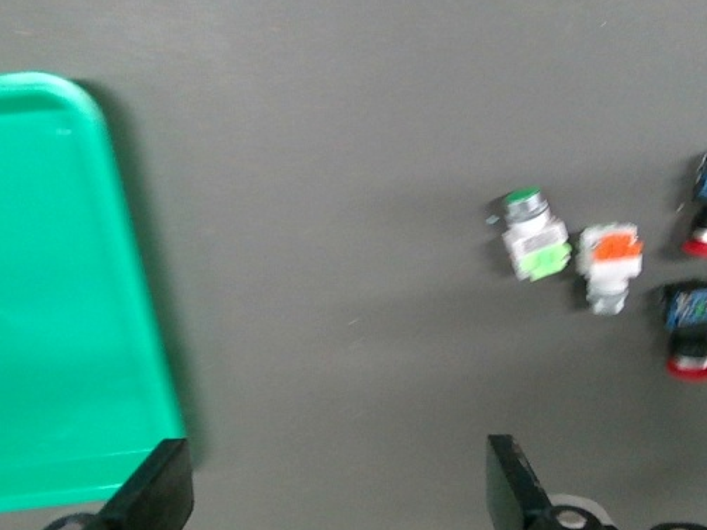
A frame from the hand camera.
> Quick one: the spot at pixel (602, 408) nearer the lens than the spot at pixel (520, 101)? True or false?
False
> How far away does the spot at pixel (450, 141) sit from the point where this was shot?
It's 39.7 centimeters away.
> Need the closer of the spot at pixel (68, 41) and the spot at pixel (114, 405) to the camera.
It's the spot at pixel (68, 41).
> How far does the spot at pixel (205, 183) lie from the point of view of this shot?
Roughly 40.6 centimeters from the viewpoint.
